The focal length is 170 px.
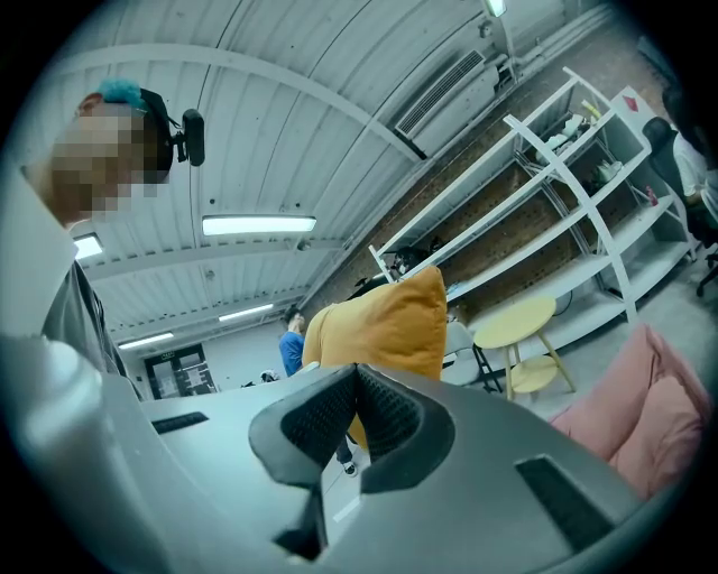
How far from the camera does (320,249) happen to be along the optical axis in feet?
9.952

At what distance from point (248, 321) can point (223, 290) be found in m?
2.099

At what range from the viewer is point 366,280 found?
2726 millimetres

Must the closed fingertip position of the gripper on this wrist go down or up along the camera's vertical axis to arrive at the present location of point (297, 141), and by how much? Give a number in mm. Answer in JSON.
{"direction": "up", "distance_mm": 1443}

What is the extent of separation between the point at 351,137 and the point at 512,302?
261.2 centimetres

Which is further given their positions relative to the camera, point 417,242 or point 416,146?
point 417,242

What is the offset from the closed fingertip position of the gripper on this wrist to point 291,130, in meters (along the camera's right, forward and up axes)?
(-0.616, 1.096, 1.469)

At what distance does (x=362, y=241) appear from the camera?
314.2cm

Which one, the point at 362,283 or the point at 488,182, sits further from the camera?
the point at 362,283

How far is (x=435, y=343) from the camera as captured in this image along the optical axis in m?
0.147

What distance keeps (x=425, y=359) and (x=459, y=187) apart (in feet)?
6.143

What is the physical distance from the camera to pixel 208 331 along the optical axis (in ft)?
12.256

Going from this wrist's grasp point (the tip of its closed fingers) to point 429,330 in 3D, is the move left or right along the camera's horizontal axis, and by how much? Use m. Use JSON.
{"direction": "right", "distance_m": 0.073}

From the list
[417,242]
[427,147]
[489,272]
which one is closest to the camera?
[489,272]

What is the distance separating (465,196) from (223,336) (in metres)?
6.485

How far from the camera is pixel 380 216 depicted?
2.680m

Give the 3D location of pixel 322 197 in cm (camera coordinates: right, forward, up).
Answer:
(-44.2, 196.1, 105.3)

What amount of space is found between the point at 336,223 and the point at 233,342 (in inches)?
182.49

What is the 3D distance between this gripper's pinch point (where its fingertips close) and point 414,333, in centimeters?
7.1

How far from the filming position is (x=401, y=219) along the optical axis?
2525 millimetres

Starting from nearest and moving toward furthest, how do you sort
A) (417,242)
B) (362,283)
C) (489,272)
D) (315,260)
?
(489,272)
(417,242)
(362,283)
(315,260)

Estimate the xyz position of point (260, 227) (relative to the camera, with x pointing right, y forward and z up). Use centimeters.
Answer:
(-104.4, 163.0, 59.5)

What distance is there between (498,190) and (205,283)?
4.514 meters

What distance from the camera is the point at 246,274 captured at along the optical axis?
2823 mm

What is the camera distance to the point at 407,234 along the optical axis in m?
1.968

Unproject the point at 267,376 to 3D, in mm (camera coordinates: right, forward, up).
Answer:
(-1810, 2905, -1883)

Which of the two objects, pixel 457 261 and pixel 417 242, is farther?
pixel 417 242
